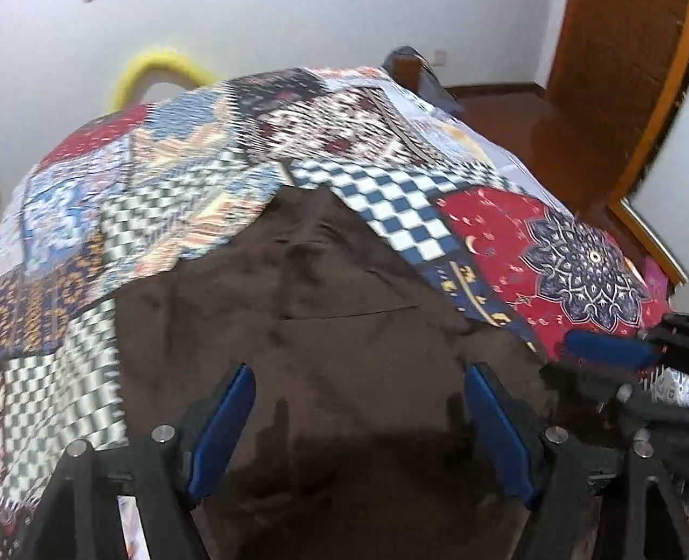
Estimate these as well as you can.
point column 320, row 365 vs point column 261, row 242 nearer ... point column 320, row 365
farther one between point column 524, row 41 and point column 545, row 88 ... point column 545, row 88
distance camera to point column 560, row 350 (mm) ... 170
lens-to-point column 329, row 362 distance (mm) ... 171
point column 240, row 380 distance from viewpoint (mm) ... 99
